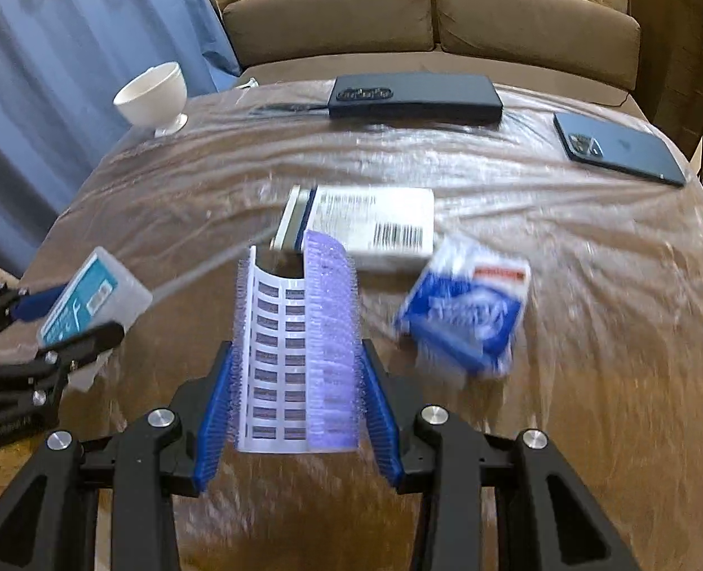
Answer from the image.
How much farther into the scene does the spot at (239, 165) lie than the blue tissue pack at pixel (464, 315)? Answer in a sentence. The distance from the camera to the spot at (239, 165) exceeds that to the blue tissue pack at pixel (464, 315) by 12.0 cm.
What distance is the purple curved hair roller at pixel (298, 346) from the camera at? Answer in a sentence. The distance between the lens and the purple curved hair roller at pixel (298, 346) is 10.6 cm.
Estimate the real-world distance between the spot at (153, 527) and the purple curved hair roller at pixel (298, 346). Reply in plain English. Straight-line distance, the spot at (153, 527) to the purple curved hair roller at pixel (298, 346): 7.0 cm.
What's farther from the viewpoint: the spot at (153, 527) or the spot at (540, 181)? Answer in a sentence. When the spot at (153, 527) and the spot at (540, 181) are compared by camera distance, the farther is the spot at (540, 181).
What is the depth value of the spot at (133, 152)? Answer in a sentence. In camera coordinates, the spot at (133, 152) has a depth of 32.8 cm.
